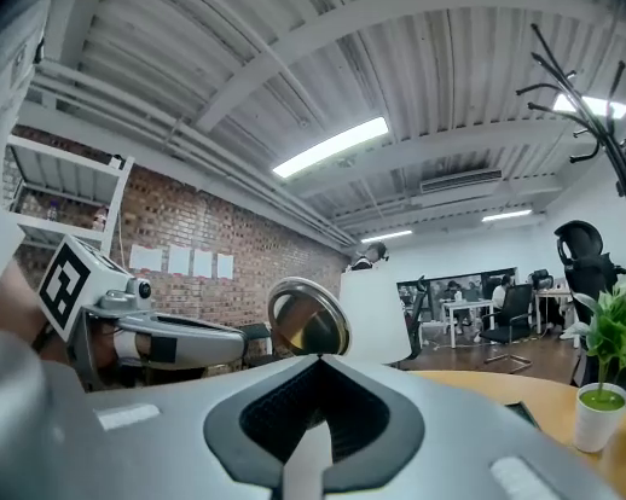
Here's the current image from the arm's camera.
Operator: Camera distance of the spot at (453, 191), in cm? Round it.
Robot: Approx. 251 cm.
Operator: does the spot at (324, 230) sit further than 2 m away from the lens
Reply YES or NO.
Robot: YES.
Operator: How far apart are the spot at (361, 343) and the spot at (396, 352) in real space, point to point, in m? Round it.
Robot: Approx. 0.07 m.
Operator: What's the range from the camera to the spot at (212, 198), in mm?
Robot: Approx. 2173 mm.
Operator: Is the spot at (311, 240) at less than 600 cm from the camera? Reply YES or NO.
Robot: YES.
